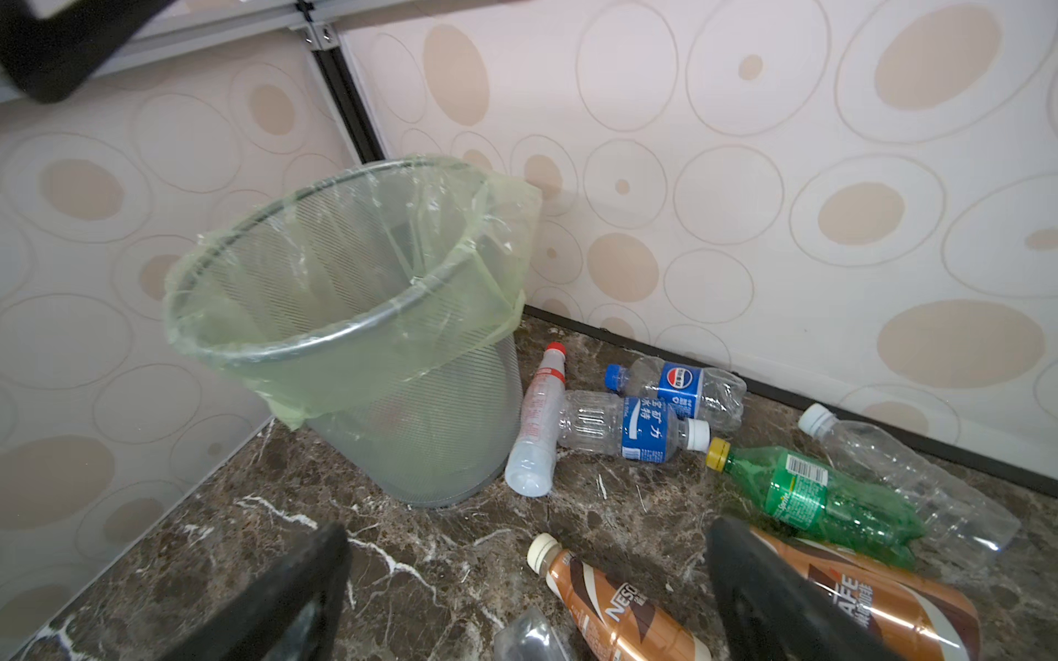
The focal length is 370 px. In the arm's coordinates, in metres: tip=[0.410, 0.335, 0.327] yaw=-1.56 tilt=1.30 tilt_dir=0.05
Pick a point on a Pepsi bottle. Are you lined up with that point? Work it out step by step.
Pepsi bottle: pixel (681, 386)
Where the gripper would land if it went straight down: below the picture
Gap right in the picture ≈ 0.137 m
Gap up in the picture ≈ 0.230 m
Picture right, in the arm's axes = (cos(yaw), sin(yaw)) = (cos(-1.56), sin(-1.56)) = (0.011, -1.000)
Picture up, in the arm's axes = (-sin(yaw), cos(yaw)) = (1.000, 0.011)
Move = gap right × picture right + gap up × picture up = 0.137 × (0.011, -1.000) + 0.230 × (1.000, 0.011) = (0.232, -0.134) m
Target = tip + move = (0.410, 0.335) + (0.232, -0.134) = (0.642, 0.201) m
Distance to move = √(0.232² + (-0.134)²) = 0.268 m
Lined up (within 0.02 m)? 0.268 ≥ 0.02, so no
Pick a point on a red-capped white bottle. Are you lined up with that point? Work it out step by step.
Red-capped white bottle: pixel (535, 423)
Where the gripper would land if it went straight down: below the picture
Gap right in the picture ≈ -0.029 m
Gap up in the picture ≈ 0.201 m
Picture right, in the arm's axes = (cos(yaw), sin(yaw)) = (cos(-1.56), sin(-1.56)) = (0.011, -1.000)
Picture up, in the arm's axes = (-sin(yaw), cos(yaw)) = (1.000, 0.011)
Move = gap right × picture right + gap up × picture up = -0.029 × (0.011, -1.000) + 0.201 × (1.000, 0.011) = (0.201, 0.031) m
Target = tip + move = (0.410, 0.335) + (0.201, 0.031) = (0.611, 0.366) m
Distance to move = √(0.201² + 0.031²) = 0.203 m
Lined up (within 0.02 m)? 0.203 ≥ 0.02, so no
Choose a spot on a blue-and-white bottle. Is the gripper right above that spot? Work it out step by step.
Blue-and-white bottle: pixel (647, 432)
Where the gripper would land if it went straight down: below the picture
Gap right in the picture ≈ 0.087 m
Gap up in the picture ≈ 0.180 m
Picture right, in the arm's axes = (cos(yaw), sin(yaw)) = (cos(-1.56), sin(-1.56)) = (0.011, -1.000)
Picture up, in the arm's axes = (-sin(yaw), cos(yaw)) = (1.000, 0.011)
Move = gap right × picture right + gap up × picture up = 0.087 × (0.011, -1.000) + 0.180 × (1.000, 0.011) = (0.181, -0.085) m
Target = tip + move = (0.410, 0.335) + (0.181, -0.085) = (0.591, 0.250) m
Distance to move = √(0.181² + (-0.085)²) = 0.200 m
Lined up (within 0.02 m)? 0.200 ≥ 0.02, so no
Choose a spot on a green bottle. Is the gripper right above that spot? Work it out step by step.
Green bottle: pixel (802, 495)
Where the gripper would land if it went straight down: below the picture
Gap right in the picture ≈ 0.204 m
Gap up in the picture ≈ 0.109 m
Picture right, in the arm's axes = (cos(yaw), sin(yaw)) = (cos(-1.56), sin(-1.56)) = (0.011, -1.000)
Picture up, in the arm's axes = (-sin(yaw), cos(yaw)) = (1.000, 0.011)
Move = gap right × picture right + gap up × picture up = 0.204 × (0.011, -1.000) + 0.109 × (1.000, 0.011) = (0.111, -0.203) m
Target = tip + move = (0.410, 0.335) + (0.111, -0.203) = (0.521, 0.132) m
Distance to move = √(0.111² + (-0.203)²) = 0.231 m
Lined up (within 0.02 m)? 0.231 ≥ 0.02, so no
